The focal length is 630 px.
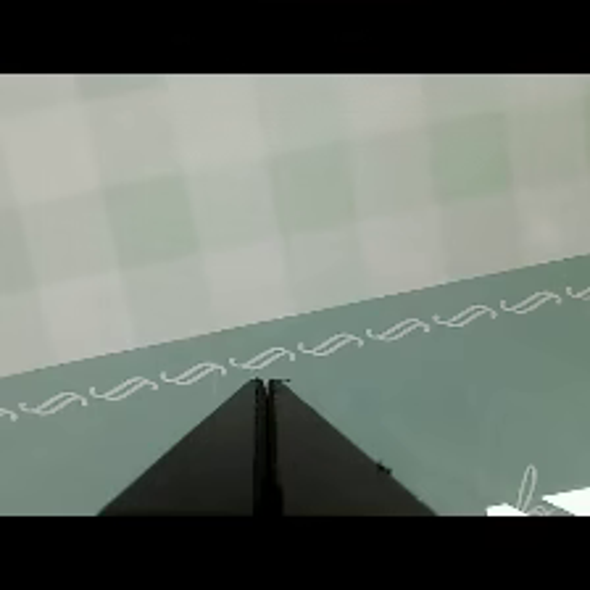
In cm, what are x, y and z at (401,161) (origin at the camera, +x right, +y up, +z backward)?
(6.1, 6.9, -30.4)

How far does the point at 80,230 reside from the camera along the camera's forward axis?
29.9cm

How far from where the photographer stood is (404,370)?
1.058 feet

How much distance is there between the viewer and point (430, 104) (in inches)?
11.84

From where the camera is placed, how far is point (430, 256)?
1.029ft

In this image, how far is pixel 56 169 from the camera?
11.53 inches

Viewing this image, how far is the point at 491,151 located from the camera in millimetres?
307

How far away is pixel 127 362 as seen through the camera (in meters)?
0.311

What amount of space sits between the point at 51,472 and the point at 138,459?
44 mm

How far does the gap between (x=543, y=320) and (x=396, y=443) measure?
9.9 cm

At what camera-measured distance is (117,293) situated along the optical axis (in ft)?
1.000

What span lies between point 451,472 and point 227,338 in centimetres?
13.8

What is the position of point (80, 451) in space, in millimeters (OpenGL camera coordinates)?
(-97, -73, -316)

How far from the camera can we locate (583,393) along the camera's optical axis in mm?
332

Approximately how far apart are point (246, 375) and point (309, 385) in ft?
0.106

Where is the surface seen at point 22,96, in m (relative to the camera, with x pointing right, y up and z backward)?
(-0.114, 0.095, -0.286)

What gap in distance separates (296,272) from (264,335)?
0.115 ft

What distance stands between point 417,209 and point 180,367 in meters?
0.140
